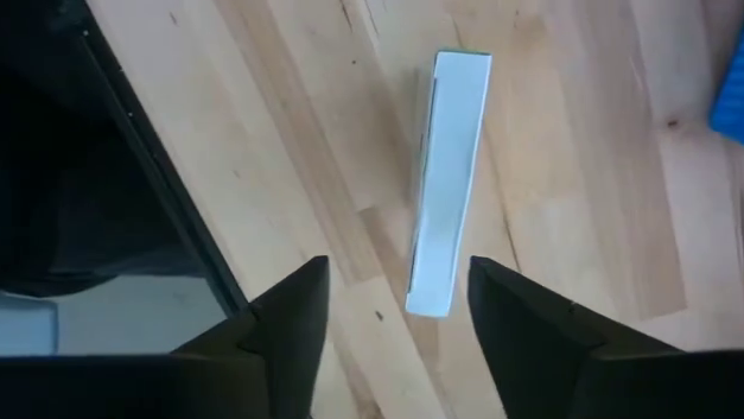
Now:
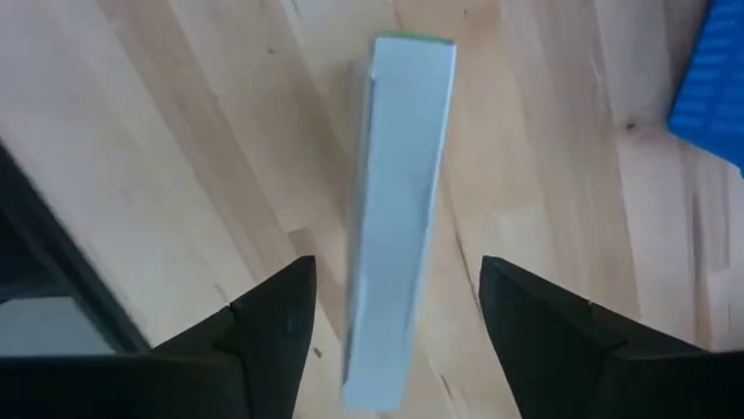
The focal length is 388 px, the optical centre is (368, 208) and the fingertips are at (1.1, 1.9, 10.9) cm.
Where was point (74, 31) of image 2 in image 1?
[209, 48]
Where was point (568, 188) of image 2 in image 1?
[610, 179]
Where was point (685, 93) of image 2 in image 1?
[726, 93]
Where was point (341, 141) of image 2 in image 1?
[406, 136]
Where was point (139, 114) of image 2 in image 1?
[252, 111]
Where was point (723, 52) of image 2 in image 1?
out of view
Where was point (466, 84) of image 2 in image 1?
[516, 87]
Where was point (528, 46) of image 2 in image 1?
[571, 53]
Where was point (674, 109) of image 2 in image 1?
[716, 108]
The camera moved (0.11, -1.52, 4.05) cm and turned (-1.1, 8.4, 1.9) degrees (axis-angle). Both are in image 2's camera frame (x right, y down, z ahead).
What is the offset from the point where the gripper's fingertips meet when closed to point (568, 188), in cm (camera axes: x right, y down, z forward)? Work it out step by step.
In image 1: (610, 179)
Lens distortion: small
Without the rotation = (610, 179) rotated by (1.1, -8.4, -1.9) degrees = (536, 167)
Parallax in x = 536 - 568 = -32 px
Pixels from centre = 536 - 368 = 168 px
Depth = (focal length × move right - pixels from centre × move ahead) / parallax = (388 × 0.11 - 168 × 4.05) / (-32) = (42.68 - 680.4) / (-32) = -637.72 / (-32) = 19.9 cm
Right of the camera ≈ 10.4 cm
Down from the camera ≈ -1.1 cm
Offset = (right, down, depth) - fingertips = (10.4, -1.1, 19.9) - (1.1, 1.9, 10.9) = (9.3, -3.0, 9.0) cm
Between the fingers? no
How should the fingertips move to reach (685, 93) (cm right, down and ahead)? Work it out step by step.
In image 1: (726, 93)
Lens distortion: small
Without the rotation = (726, 93) rotated by (1.1, -8.4, -1.9) degrees = (631, 88)
Parallax in x = 631 - 685 = -54 px
Pixels from centre = 631 - 368 = 263 px
Depth = (focal length × move right - pixels from centre × move ahead) / parallax = (388 × 0.11 - 263 × 4.05) / (-54) = (42.68 - 1065.15) / (-54) = -1022.47 / (-54) = 18.9 cm
Right of the camera ≈ 15.7 cm
Down from the camera ≈ -5.7 cm
Offset = (right, down, depth) - fingertips = (15.7, -5.7, 18.9) - (1.1, 1.9, 10.9) = (14.6, -7.6, 8.0) cm
Between the fingers? no
